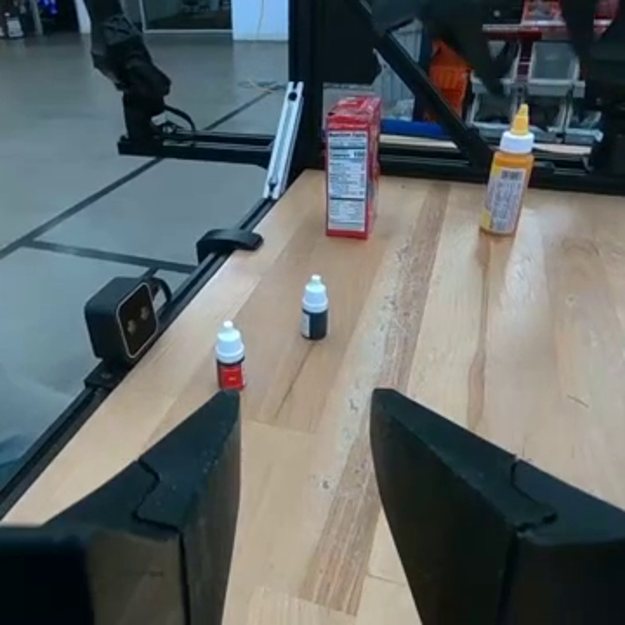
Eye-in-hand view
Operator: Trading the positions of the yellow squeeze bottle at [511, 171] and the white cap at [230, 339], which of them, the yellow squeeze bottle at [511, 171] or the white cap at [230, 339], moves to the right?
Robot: The white cap.
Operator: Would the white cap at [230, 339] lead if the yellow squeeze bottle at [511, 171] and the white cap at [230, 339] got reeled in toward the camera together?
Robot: Yes.
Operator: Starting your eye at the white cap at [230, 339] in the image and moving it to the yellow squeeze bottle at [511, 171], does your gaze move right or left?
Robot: Right.
